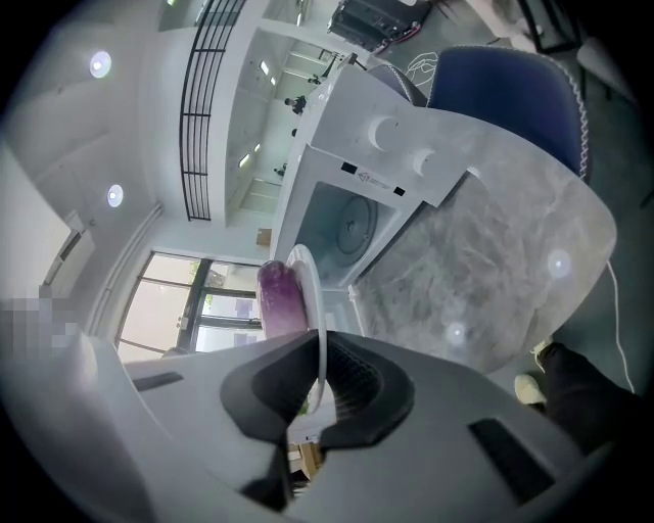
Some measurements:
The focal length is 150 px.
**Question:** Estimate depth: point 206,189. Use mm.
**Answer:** About 3482mm

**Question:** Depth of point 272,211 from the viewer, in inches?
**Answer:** About 204.7in

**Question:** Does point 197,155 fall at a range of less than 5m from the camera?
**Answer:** Yes

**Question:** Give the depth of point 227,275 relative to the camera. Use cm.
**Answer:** About 377.7cm

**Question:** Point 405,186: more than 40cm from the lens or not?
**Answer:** No

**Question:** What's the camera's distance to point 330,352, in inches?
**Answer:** About 3.7in

